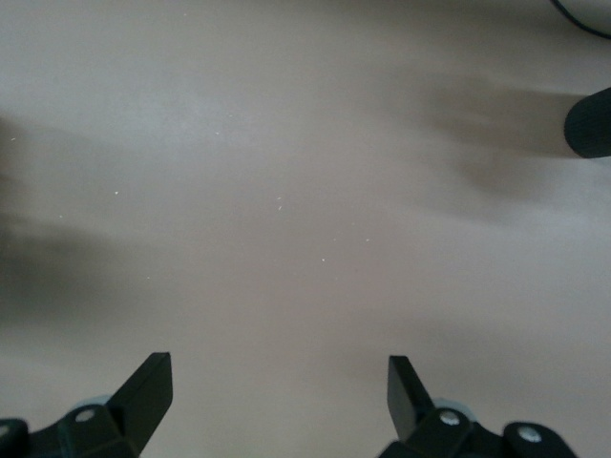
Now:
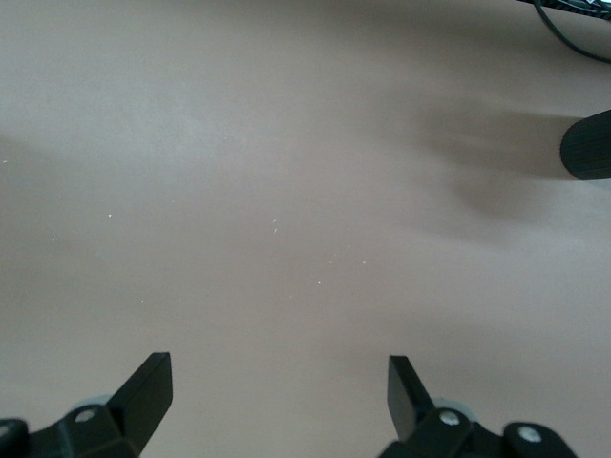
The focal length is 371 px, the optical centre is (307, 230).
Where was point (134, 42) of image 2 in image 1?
[139, 21]
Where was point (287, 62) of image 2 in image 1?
[292, 40]
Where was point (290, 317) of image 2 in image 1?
[294, 294]
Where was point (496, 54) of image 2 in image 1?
[501, 32]
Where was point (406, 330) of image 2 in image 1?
[409, 308]
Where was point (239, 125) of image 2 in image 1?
[244, 103]
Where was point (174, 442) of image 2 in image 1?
[179, 418]
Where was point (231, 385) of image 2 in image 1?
[236, 361]
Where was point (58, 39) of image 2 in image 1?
[64, 18]
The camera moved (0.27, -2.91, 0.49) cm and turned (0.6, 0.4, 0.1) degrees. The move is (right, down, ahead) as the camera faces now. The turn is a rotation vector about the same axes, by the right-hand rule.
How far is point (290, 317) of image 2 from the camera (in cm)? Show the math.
Match in image 1: (294, 294)
Lens distortion: small
With the camera's turn undone = (294, 294) rotated by (-0.6, -0.4, -0.1) degrees = (291, 298)
Shift in y = 298 - 317 = -19 px
Pixels from centre = 298 - 230 = 68 px
Depth = (focal length * move down - pixels from centre * move ahead) / shift = (371 * (-2.91) - 68 * 0.49) / (-19) = (-1079.61 - 33.32) / (-19) = -1112.93 / (-19) = 58.6 cm
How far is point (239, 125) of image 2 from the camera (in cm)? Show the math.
Match in image 1: (244, 103)
Lens distortion: small
With the camera's turn undone = (244, 103) rotated by (-0.6, -0.4, -0.1) degrees = (241, 107)
Shift in y = 107 - 125 = -18 px
Pixels from centre = 107 - 230 = -123 px
Depth = (focal length * move down - pixels from centre * move ahead) / shift = (371 * (-2.91) - (-123) * 0.49) / (-18) = (-1079.61 - (-60.27)) / (-18) = -1019.34 / (-18) = 56.6 cm
